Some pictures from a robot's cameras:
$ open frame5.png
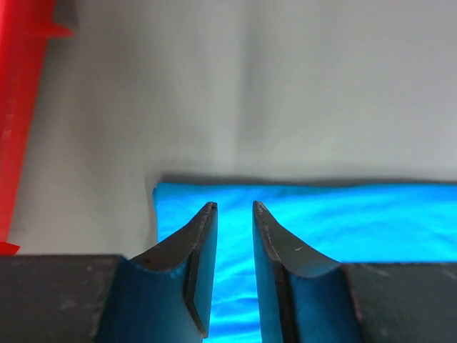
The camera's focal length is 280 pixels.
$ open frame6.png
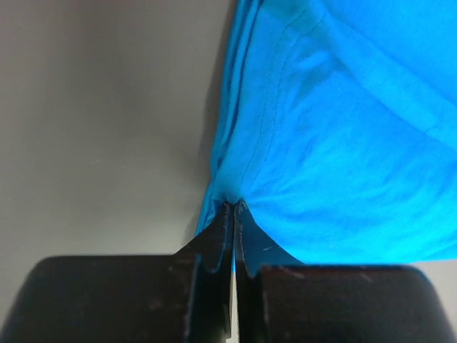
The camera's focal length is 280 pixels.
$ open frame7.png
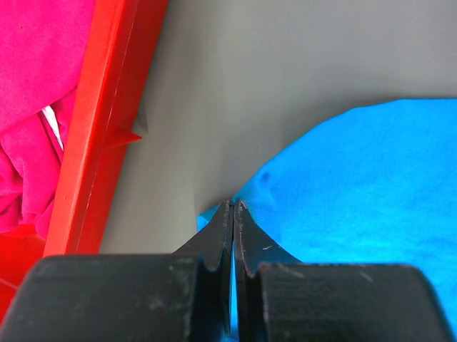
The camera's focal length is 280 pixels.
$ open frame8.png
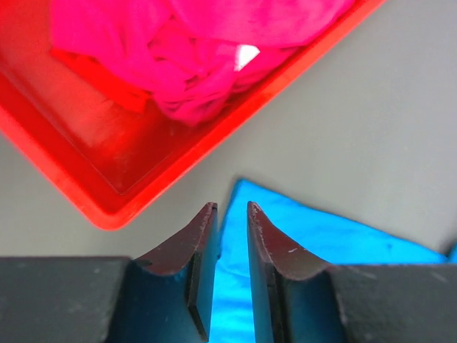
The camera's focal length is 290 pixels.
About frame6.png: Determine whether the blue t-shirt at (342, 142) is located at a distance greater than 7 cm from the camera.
Yes

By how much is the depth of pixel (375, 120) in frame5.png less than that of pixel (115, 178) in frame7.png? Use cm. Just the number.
3.5

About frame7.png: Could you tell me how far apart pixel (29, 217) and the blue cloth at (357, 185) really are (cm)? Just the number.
23.7

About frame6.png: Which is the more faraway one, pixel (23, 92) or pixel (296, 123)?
pixel (296, 123)

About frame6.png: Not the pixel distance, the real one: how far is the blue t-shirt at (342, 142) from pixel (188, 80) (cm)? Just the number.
8.8

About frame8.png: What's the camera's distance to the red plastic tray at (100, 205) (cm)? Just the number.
24.7

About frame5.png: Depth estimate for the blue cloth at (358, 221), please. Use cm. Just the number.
21.8

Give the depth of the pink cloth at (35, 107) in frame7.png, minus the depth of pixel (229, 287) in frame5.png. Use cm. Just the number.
-6.5

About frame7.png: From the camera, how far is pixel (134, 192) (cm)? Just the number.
23.2

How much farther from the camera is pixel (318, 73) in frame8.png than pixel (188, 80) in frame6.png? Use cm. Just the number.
25.5

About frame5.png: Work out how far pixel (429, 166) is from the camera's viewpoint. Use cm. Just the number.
20.8

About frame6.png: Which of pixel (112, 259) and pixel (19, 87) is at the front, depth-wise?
pixel (112, 259)

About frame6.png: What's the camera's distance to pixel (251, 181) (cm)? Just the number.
14.3

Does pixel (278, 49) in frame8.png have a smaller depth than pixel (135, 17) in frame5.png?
No

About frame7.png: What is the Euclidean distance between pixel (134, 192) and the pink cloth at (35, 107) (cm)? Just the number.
9.4

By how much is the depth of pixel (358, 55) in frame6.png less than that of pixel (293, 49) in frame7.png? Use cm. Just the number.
5.6

